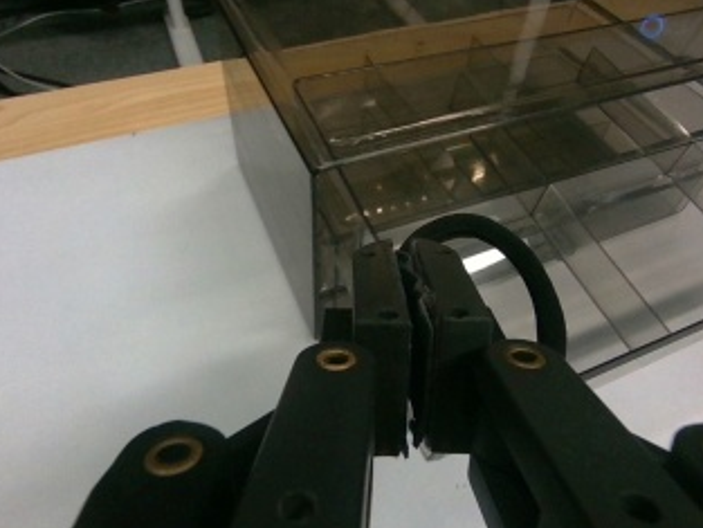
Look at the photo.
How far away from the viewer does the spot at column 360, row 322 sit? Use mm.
78 mm.
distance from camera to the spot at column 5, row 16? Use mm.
1550 mm.
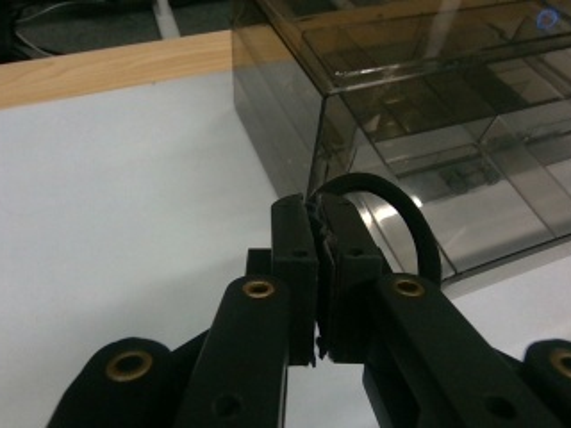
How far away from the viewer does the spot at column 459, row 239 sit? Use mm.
245 mm.
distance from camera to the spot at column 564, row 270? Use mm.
238 mm.
